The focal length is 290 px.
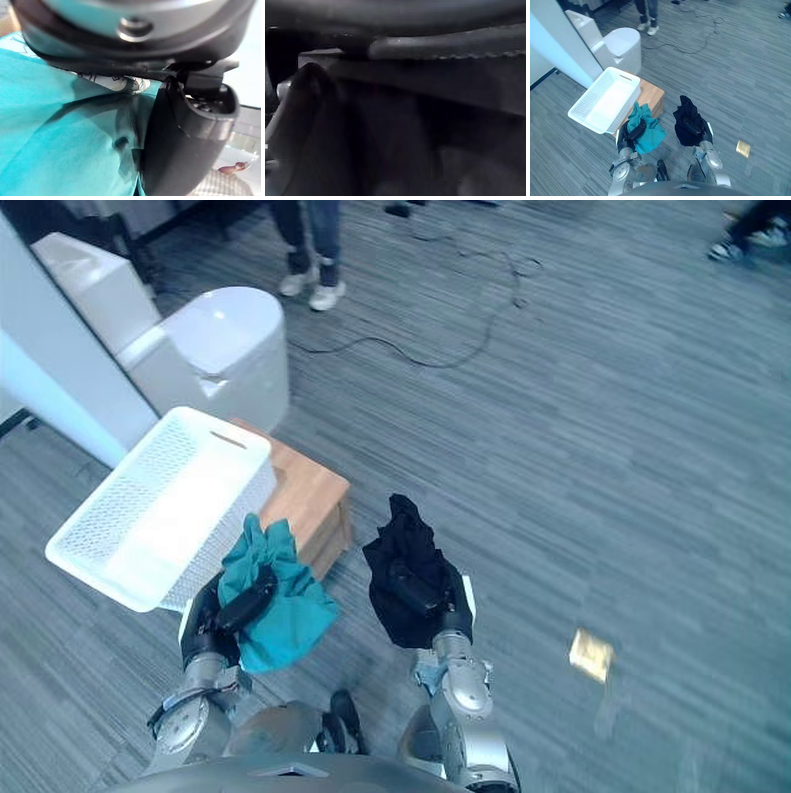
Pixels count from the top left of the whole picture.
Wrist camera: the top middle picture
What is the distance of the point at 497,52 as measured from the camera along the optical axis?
0.241ft

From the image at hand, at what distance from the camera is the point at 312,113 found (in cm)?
6.3

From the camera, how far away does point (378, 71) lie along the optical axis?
82mm

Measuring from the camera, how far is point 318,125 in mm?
64

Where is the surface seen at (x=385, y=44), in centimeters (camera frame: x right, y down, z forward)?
(-0.2, -1.2, 6.6)

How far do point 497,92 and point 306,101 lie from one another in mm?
53

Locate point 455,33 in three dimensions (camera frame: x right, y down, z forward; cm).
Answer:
(1.3, -1.4, 6.6)

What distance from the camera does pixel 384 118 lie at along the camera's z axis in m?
0.086

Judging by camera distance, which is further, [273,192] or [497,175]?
[497,175]

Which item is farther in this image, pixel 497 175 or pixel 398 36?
pixel 497 175

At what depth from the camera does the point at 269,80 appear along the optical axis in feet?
0.197

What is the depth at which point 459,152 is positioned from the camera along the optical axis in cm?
8.7

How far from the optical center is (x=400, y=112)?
87mm

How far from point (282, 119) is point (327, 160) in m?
0.017

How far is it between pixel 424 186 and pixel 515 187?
26 millimetres

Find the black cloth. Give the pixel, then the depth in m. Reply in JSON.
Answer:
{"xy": [512, 191], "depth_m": 0.083}

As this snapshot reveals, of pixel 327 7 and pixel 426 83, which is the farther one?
pixel 426 83
